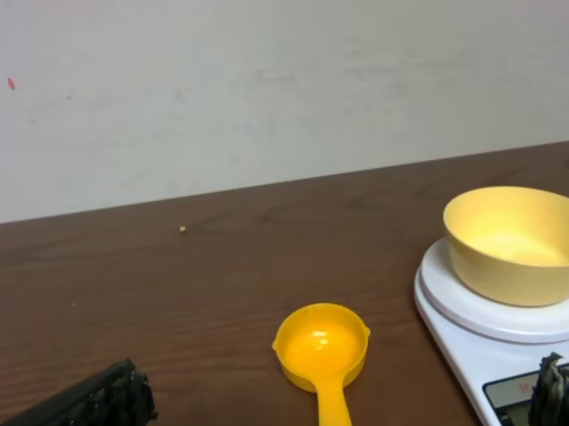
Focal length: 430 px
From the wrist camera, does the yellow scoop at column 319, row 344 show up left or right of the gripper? left
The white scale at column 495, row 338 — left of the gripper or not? no
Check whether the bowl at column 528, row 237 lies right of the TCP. yes
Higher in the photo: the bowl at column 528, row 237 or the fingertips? the bowl at column 528, row 237
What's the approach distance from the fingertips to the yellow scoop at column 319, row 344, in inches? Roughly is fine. 8 in
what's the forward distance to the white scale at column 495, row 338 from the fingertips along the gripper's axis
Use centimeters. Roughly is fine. 17 cm
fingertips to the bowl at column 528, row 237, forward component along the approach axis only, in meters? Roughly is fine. 0.26 m
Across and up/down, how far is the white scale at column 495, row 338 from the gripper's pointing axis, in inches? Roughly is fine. right: 4 in; down: 5 in
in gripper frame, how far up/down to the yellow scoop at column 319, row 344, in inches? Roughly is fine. down: 6 in
